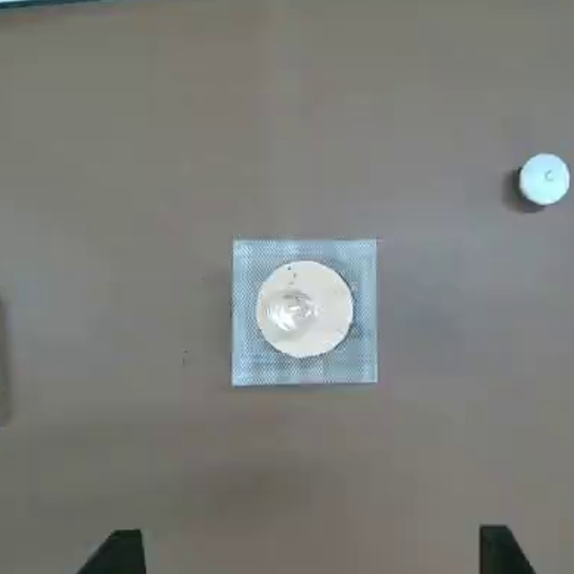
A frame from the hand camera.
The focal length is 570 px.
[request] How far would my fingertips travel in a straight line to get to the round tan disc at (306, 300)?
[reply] About 34.6 cm from the round tan disc at (306, 300).
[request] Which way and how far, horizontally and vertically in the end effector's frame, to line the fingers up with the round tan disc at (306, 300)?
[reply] The alignment correction needed for the round tan disc at (306, 300) in the end effector's frame is 2.9 cm to the left and 4.2 cm up.
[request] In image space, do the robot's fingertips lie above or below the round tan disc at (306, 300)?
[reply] In the photo, the robot's fingertips are below the round tan disc at (306, 300).
